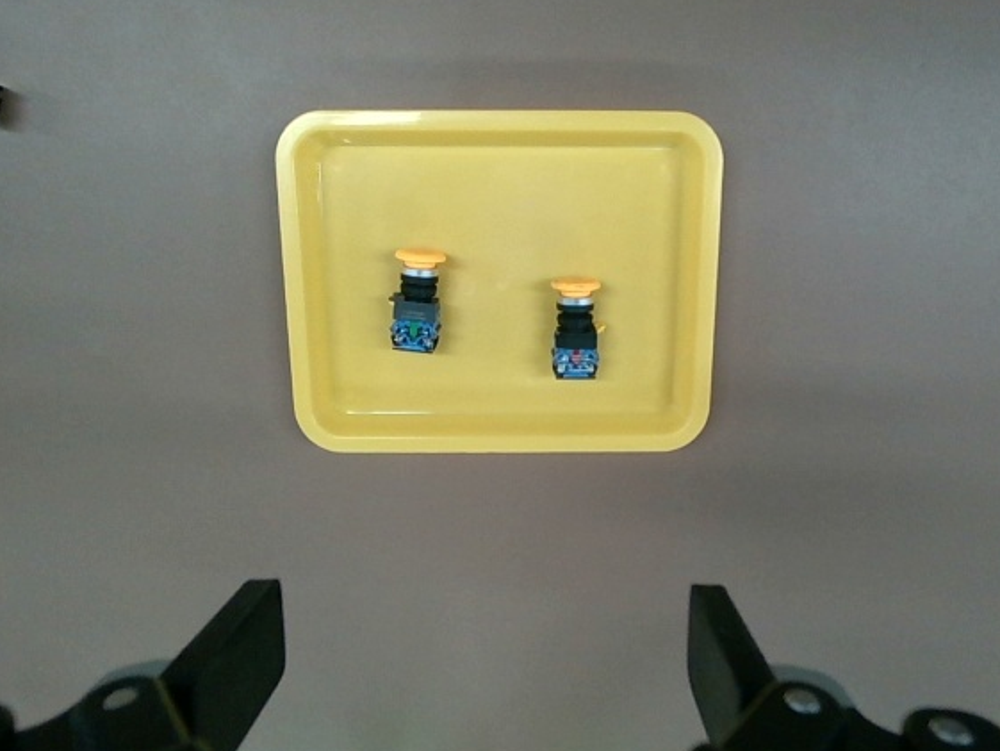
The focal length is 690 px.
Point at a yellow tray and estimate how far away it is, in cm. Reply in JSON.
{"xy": [528, 197], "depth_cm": 54.5}
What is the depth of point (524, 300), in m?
0.563
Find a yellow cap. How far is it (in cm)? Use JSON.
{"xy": [421, 259], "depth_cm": 52.6}
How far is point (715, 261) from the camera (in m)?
0.533
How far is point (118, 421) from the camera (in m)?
0.578
